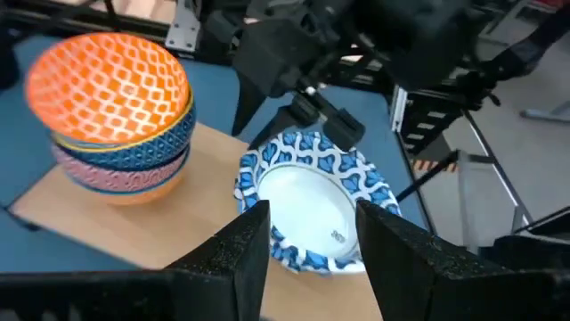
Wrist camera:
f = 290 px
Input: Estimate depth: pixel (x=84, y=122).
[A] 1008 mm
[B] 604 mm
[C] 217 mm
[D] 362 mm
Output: C
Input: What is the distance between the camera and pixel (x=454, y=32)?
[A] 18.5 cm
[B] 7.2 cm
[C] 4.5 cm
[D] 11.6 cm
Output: A
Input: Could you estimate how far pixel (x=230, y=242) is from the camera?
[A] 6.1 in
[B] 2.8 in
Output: B
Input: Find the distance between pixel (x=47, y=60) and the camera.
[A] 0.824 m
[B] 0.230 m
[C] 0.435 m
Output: B
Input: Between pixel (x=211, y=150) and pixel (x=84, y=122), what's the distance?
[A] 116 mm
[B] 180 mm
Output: B
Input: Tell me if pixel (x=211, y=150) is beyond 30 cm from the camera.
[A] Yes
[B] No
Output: A
